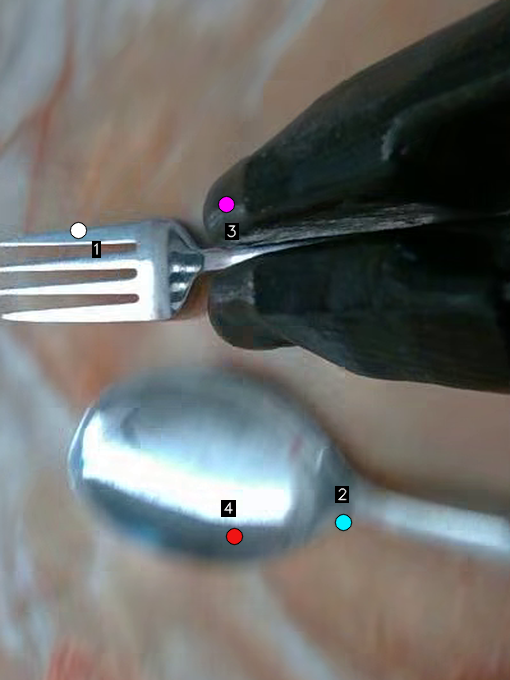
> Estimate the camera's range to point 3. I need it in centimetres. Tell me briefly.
Approximately 9.5 centimeters.
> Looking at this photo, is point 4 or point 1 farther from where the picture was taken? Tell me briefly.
That's point 1.
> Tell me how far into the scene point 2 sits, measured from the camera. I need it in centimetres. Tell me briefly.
I'd say 9.5 centimeters.
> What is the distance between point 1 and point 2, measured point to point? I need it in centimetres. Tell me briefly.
I'd say 9.6 centimeters.
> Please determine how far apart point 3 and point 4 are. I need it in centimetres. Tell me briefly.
The distance is about 6.5 centimeters.
